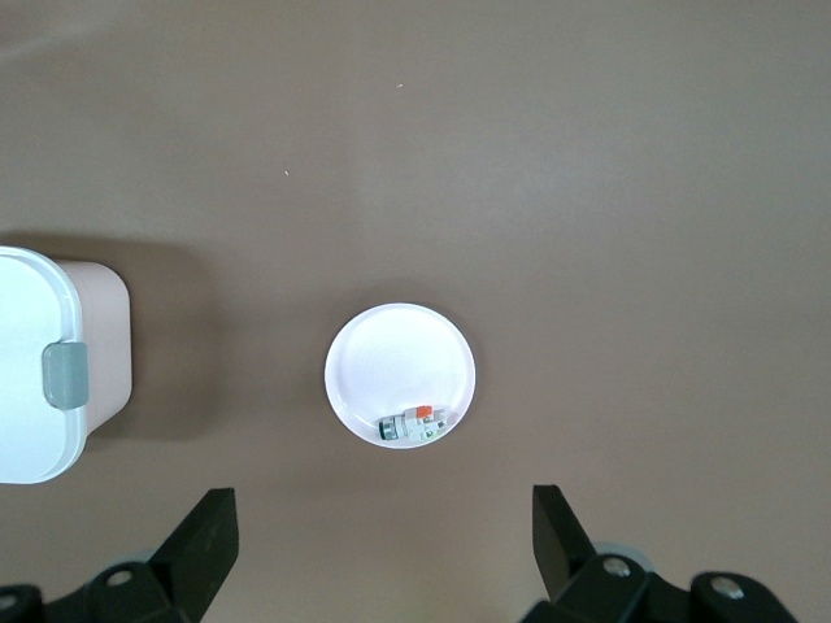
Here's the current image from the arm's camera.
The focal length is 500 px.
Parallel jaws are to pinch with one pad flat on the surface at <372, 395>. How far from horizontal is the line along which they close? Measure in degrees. 88
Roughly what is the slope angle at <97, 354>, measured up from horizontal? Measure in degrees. 72
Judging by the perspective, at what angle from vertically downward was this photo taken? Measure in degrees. 9
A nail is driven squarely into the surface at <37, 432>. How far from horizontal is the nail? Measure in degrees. 89
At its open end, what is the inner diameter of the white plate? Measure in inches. 6.6
